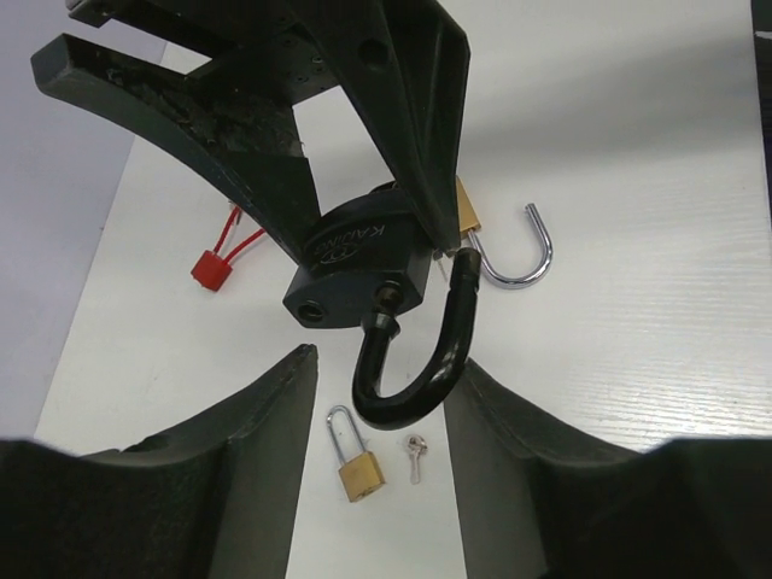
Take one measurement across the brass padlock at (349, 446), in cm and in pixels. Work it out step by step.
True span ≈ 7.5 cm
Opposite edges: (334, 406), (369, 495)
Apparent span = sqrt((369 - 334)^2 + (495 - 406)^2) = 96 px
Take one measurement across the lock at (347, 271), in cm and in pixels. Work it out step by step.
True span ≈ 5.8 cm
Opposite edges: (284, 303), (424, 233)
Apparent span = sqrt((424 - 284)^2 + (303 - 233)^2) = 157 px
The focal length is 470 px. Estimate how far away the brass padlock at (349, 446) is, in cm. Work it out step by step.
Depth = focal length * true span / apparent span = 470 * 7.5 / 96 = 36.7 cm
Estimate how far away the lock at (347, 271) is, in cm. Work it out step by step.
Depth = focal length * true span / apparent span = 470 * 5.8 / 157 = 17.4 cm
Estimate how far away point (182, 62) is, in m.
0.670
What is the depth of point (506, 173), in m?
0.389
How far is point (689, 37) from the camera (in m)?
0.360
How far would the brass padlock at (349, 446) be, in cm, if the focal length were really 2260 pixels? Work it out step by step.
Depth = focal length * true span / apparent span = 2260 * 7.5 / 96 = 176.6 cm
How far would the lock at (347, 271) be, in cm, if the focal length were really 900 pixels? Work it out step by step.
Depth = focal length * true span / apparent span = 900 * 5.8 / 157 = 33.2 cm
